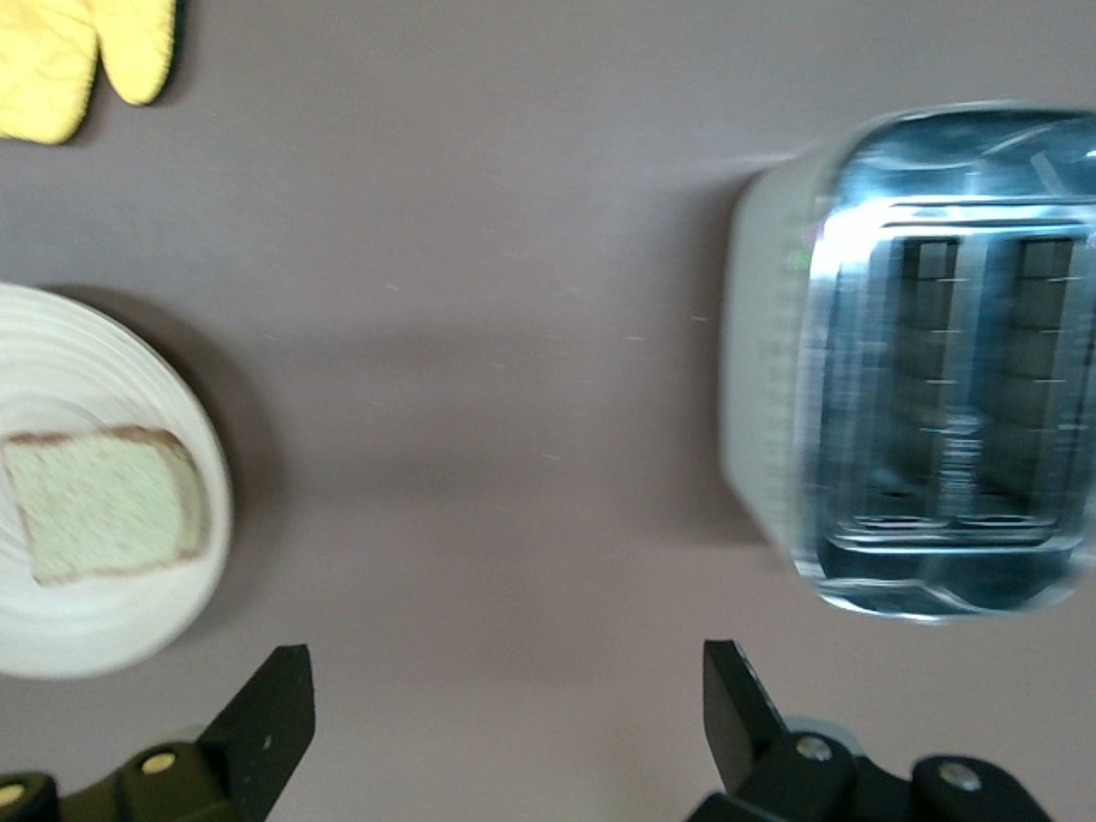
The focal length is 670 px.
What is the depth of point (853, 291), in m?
0.303
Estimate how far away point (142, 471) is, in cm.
47.6
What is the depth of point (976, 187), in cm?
28.9
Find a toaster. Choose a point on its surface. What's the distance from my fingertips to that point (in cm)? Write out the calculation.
Where the fingertips would meet: pixel (508, 655), depth: about 16.4 cm
Toaster: pixel (925, 360), depth: about 31.9 cm
Ahead = object depth - fingertip depth = 31.9 - 16.4 = 15.5 cm
Right of the fingertips: about 19.2 cm
Down from the fingertips: about -8.6 cm
Distance = sqrt(ahead^2 + right^2 + down^2) = sqrt(15.5^2 + 19.2^2 + (-8.6)^2) = 26.1 cm
